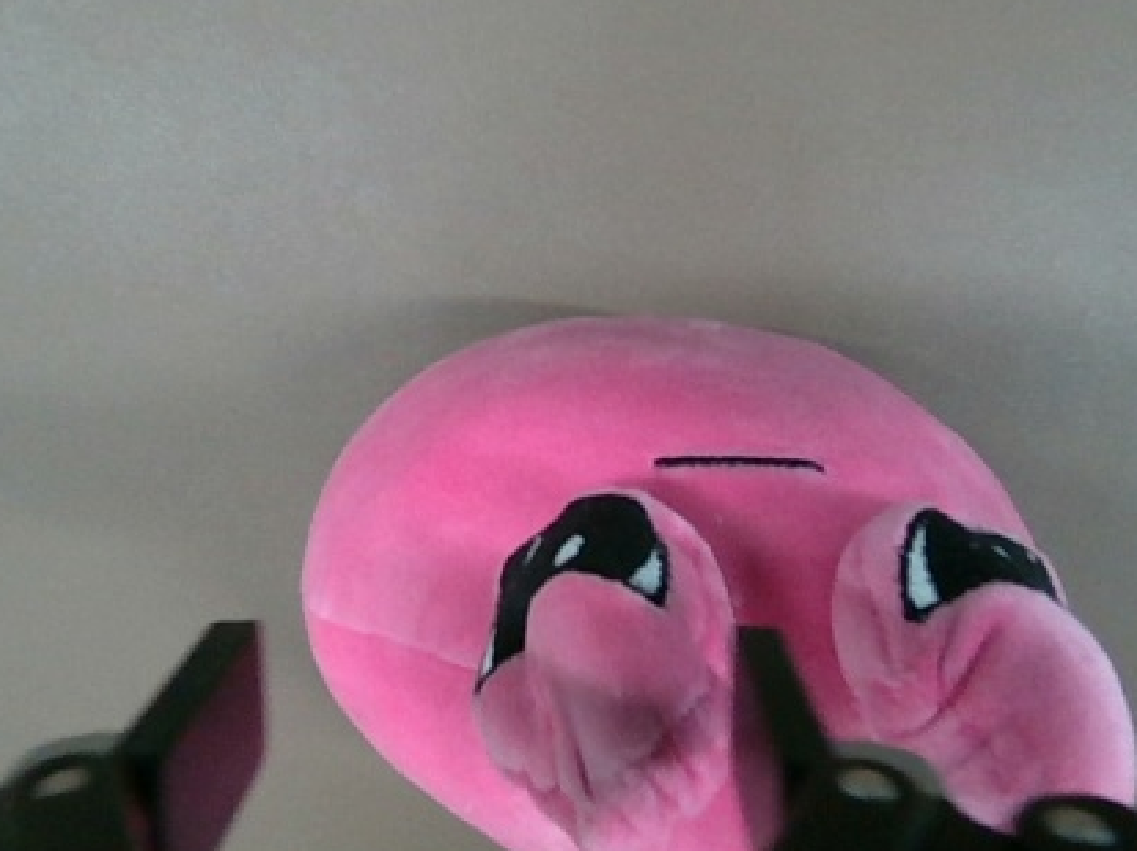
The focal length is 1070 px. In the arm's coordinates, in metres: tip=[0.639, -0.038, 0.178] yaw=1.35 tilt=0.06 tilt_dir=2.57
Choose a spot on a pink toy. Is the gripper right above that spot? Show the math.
Pink toy: pixel (635, 443)
Where the gripper would land: (497, 676)
Offset right in the picture ~ 0.027 m
Offset up in the picture ~ 0.033 m
Picture right, in the arm's axes = (cos(yaw), sin(yaw)) = (cos(1.35), sin(1.35)) = (0.219, 0.976)
Picture up, in the arm's axes = (-sin(yaw), cos(yaw)) = (-0.976, 0.219)
Move = offset right * picture right + offset up * picture up = 0.027 * (0.219, 0.976) + 0.033 * (-0.976, 0.219) = (-0.026, 0.034) m
Target = tip + move = (0.639, -0.038) + (-0.026, 0.034) = (0.613, -0.004) m
Distance to move = sqrt((-0.026)**2 + 0.034**2) = 0.043 m
Lined up (within 0.02 m)? 0.043 >= 0.02, so no
